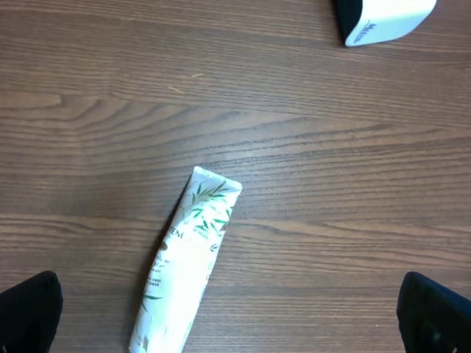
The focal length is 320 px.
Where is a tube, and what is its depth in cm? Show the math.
Position in the image: (185, 259)
Opposite edges: (156, 256), (209, 275)
Size in the image = sqrt((209 - 156)^2 + (275 - 256)^2) = 56 px
True size ≈ 5.3 cm
Depth = focal length * true size / size in the image = 320 * 5.3 / 56 = 30.3 cm
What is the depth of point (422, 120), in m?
0.390
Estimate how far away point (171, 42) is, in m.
0.345
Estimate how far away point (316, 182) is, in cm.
36.3
